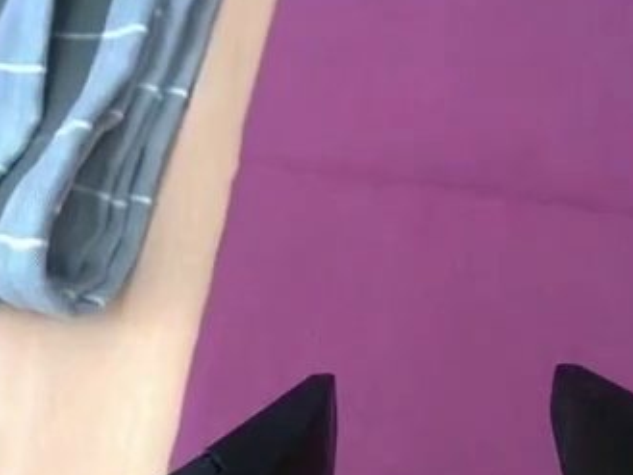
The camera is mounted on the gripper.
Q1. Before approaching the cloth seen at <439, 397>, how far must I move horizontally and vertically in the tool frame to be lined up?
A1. right by 0.3 cm; down by 2.1 cm

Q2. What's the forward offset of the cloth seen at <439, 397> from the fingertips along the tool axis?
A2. ~4.1 cm

